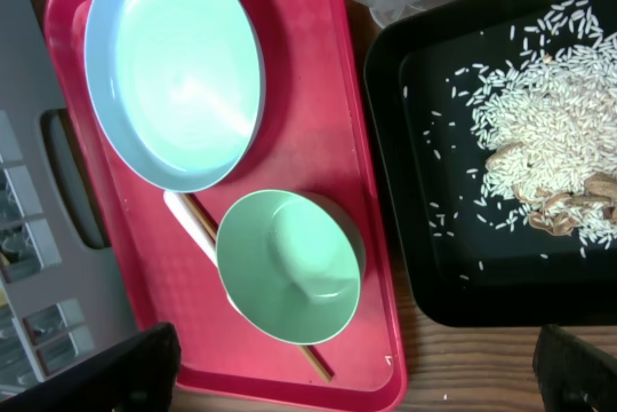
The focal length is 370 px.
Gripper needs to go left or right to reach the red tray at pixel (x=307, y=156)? left
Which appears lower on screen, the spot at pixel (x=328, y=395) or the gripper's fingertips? the spot at pixel (x=328, y=395)
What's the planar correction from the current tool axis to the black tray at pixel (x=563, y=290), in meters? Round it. right 0.13 meters / down 0.08 meters
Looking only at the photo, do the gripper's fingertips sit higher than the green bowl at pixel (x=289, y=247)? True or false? false
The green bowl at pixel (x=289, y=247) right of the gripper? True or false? false
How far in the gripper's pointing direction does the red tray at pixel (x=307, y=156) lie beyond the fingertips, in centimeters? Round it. approximately 21 centimeters
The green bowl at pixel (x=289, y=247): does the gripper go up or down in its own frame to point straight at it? down
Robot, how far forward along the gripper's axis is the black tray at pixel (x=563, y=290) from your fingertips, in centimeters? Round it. approximately 12 centimeters
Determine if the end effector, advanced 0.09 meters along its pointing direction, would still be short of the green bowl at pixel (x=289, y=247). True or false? true
